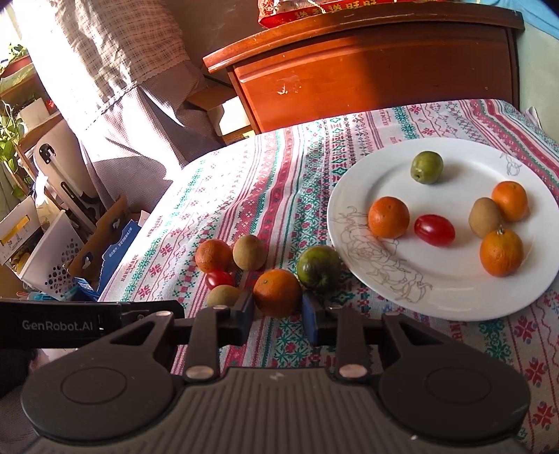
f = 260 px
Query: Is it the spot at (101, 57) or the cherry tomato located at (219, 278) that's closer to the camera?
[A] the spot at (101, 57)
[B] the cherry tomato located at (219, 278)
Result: B
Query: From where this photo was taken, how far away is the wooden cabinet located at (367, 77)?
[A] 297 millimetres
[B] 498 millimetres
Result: A
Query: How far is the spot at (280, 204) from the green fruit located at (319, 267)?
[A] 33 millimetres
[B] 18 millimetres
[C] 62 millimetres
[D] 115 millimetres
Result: D
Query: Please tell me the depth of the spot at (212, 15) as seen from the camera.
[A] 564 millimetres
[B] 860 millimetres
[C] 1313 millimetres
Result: A
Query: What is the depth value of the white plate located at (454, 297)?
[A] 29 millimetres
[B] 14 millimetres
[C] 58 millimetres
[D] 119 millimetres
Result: D
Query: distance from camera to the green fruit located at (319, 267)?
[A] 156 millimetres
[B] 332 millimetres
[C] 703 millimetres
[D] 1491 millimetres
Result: A
